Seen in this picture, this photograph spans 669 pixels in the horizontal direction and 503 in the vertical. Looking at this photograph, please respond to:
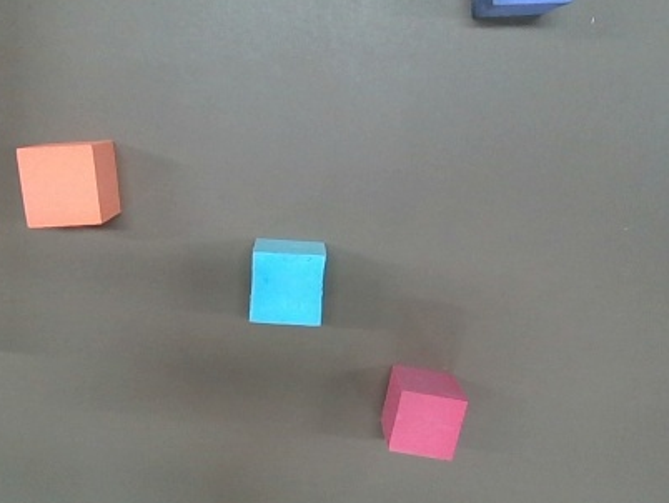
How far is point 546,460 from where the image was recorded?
637 millimetres

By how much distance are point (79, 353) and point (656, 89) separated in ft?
1.845

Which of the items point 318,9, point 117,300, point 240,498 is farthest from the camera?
point 240,498

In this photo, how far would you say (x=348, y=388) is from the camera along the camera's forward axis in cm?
60.9

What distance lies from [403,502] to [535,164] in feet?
1.147

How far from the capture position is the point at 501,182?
57.7 cm

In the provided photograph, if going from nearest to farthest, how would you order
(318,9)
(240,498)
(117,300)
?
1. (318,9)
2. (117,300)
3. (240,498)

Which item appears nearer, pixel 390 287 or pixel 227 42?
pixel 227 42

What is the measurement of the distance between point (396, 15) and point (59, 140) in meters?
0.302

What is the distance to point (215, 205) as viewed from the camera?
1.856ft

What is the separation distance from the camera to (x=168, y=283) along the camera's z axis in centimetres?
57.8

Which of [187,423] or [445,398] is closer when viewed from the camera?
[445,398]

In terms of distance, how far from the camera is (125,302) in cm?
57.9

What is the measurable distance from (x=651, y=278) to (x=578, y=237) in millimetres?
82

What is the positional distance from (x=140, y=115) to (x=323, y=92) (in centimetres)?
15.6

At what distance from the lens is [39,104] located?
53.9 centimetres

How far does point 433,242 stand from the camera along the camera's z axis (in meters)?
0.584

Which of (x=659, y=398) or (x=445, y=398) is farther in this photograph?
(x=659, y=398)

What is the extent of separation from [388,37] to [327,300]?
23.1 centimetres

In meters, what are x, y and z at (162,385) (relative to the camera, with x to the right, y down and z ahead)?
(-0.164, 0.127, 0.597)

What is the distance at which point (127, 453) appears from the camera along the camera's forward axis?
610mm

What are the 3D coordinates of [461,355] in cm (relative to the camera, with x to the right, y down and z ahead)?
(11.9, 9.8, 60.9)

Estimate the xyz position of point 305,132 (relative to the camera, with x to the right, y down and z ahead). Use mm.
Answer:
(-26, -101, 558)
